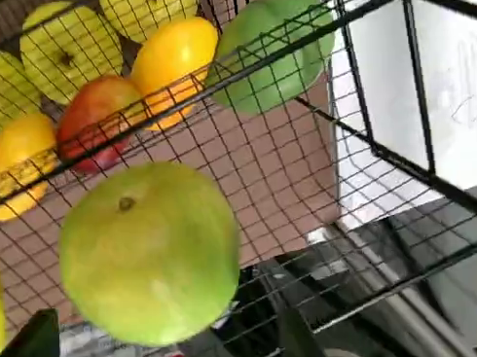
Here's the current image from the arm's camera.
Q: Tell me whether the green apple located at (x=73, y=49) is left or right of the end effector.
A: left
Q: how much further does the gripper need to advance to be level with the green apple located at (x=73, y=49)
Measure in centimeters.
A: 25.8
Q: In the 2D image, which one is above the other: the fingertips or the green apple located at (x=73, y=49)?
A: the green apple located at (x=73, y=49)
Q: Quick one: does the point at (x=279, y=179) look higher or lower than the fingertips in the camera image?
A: higher
